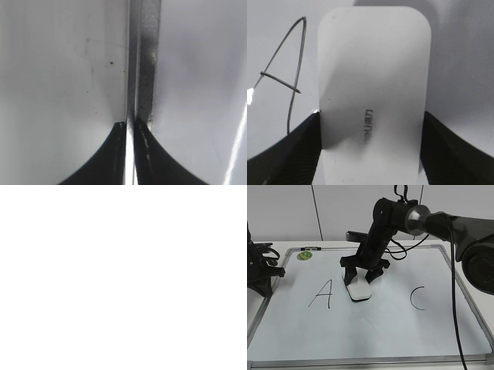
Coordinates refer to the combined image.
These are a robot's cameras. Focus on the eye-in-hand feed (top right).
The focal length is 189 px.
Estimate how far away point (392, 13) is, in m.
0.096
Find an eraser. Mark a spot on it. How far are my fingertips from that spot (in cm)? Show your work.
Where the fingertips would meet: pixel (369, 125), depth: about 12.1 cm
Eraser: pixel (372, 88), depth: about 10.4 cm
Forward = object depth - fingertip depth = 10.4 - 12.1 = -1.7 cm
Right of the fingertips: about 0.2 cm
Down from the fingertips: about -2.4 cm
Total distance = sqrt(forward^2 + right^2 + down^2) = sqrt((-1.7)^2 + 0.2^2 + (-2.4)^2) = 2.9 cm
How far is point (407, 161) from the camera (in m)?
0.114
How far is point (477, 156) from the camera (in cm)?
7.3
